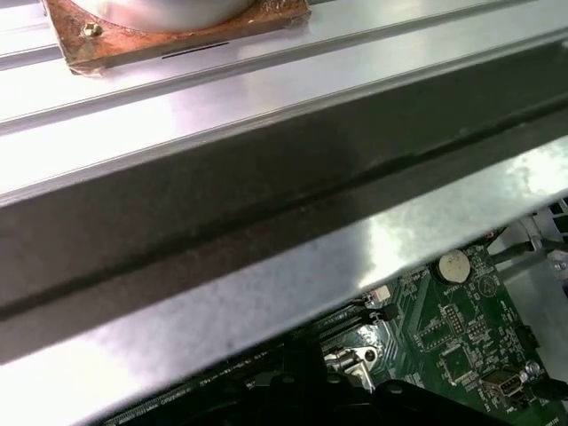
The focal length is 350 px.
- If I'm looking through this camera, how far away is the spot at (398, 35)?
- 0.259 m.
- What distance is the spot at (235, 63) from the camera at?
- 0.227 m.
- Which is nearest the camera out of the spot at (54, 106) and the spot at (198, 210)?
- The spot at (198, 210).
